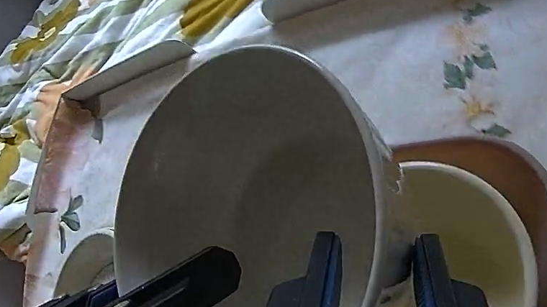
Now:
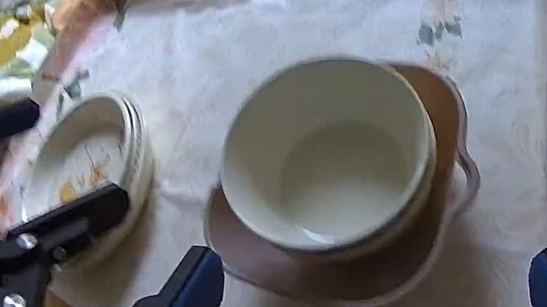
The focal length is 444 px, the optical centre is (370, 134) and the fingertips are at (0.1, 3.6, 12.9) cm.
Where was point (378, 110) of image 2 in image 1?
[458, 220]
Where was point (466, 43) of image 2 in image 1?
[504, 75]
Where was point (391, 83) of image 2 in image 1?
[464, 189]
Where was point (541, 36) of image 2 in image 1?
out of view
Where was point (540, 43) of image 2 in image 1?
out of view
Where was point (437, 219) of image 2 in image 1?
out of view
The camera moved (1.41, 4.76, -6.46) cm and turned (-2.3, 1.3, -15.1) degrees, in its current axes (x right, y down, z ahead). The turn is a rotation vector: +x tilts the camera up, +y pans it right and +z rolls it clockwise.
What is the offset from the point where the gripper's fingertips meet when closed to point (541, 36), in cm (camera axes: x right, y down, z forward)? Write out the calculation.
Match in image 1: out of view, so can't triangulate
Estimated depth ≈ 32.2 cm
Right of the camera ≈ 13.4 cm
Down from the camera ≈ -7.7 cm
Offset = (right, down, depth) - fingertips = (13.4, -7.7, 32.2) - (0.1, 3.6, 12.9) = (13.3, -11.3, 19.3) cm
Is that point where the fingertips would close? no
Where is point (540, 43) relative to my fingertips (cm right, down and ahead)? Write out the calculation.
Match in image 1: out of view, so can't triangulate
Estimated depth ≈ 32.2 cm
Right of the camera ≈ 13.2 cm
Down from the camera ≈ -7.1 cm
Offset = (right, down, depth) - fingertips = (13.2, -7.1, 32.2) - (0.1, 3.6, 12.9) = (13.1, -10.7, 19.3) cm
Is that point where the fingertips would close? no
